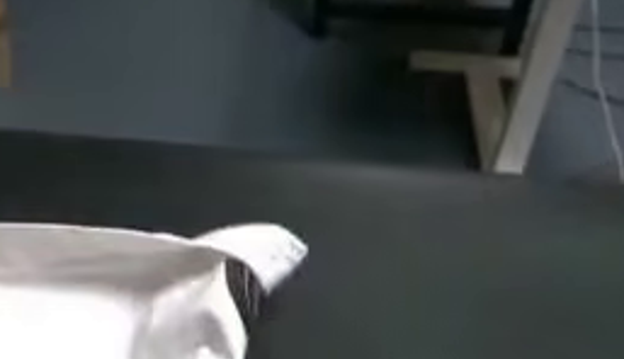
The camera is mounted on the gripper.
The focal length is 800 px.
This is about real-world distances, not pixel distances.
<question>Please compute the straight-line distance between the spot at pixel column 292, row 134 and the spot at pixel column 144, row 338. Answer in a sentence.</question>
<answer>Going straight from the spot at pixel column 292, row 134 to the spot at pixel column 144, row 338 covers 1.571m.</answer>
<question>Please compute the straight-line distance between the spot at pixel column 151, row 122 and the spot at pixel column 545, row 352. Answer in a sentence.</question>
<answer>Going straight from the spot at pixel column 151, row 122 to the spot at pixel column 545, row 352 covers 1.633m.</answer>
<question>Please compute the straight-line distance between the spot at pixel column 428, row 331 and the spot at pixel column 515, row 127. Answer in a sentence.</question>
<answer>Going straight from the spot at pixel column 428, row 331 to the spot at pixel column 515, row 127 covers 1.376m.</answer>
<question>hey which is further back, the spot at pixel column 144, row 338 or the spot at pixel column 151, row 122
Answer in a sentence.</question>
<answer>Between the spot at pixel column 144, row 338 and the spot at pixel column 151, row 122, the object deeper in the scene is the spot at pixel column 151, row 122.</answer>
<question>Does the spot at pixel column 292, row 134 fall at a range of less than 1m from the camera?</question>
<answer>no</answer>
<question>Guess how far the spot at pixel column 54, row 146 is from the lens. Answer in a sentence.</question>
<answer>The z-distance from the camera to the spot at pixel column 54, row 146 is 0.318m.</answer>
